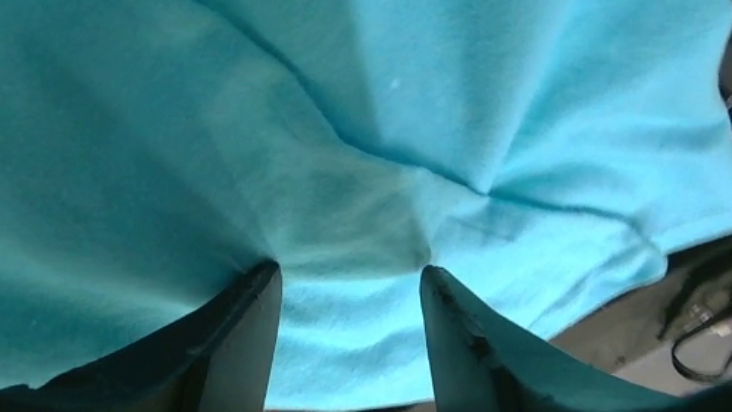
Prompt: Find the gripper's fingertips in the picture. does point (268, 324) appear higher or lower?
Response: Lower

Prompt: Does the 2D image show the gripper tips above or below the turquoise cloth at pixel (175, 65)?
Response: Below

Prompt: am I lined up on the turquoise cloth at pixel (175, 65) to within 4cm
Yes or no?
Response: No

